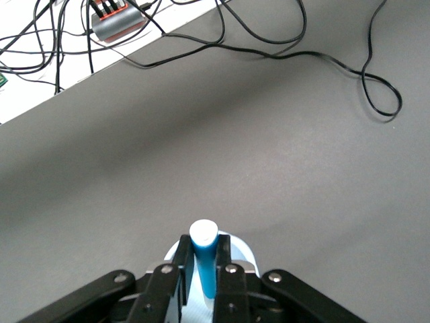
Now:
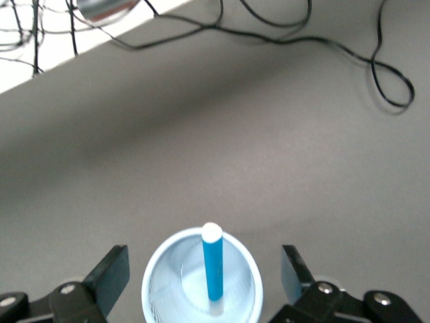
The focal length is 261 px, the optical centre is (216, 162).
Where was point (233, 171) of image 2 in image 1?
[236, 178]
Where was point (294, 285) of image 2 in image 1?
on the gripper
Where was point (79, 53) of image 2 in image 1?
[95, 72]
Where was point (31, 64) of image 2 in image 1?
[53, 84]
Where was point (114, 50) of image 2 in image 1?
[126, 68]
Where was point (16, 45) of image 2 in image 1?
[39, 67]
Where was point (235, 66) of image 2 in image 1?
[237, 81]
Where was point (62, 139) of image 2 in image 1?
[83, 152]
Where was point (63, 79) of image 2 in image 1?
[82, 96]
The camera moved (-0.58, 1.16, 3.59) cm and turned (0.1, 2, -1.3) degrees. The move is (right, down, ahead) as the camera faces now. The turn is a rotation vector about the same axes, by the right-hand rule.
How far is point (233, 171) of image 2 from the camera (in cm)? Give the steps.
In image 1: (236, 178)
Lens distortion: small
With the camera's turn undone = (236, 178) rotated by (-0.1, -2, 1.3) degrees = (226, 179)
Parallax in y = 179 - 171 = 8 px, too small to triangulate
Depth ≈ 31.8 cm
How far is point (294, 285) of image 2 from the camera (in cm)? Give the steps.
In image 1: it moves with the camera, so can't triangulate
Depth ≈ 12.0 cm
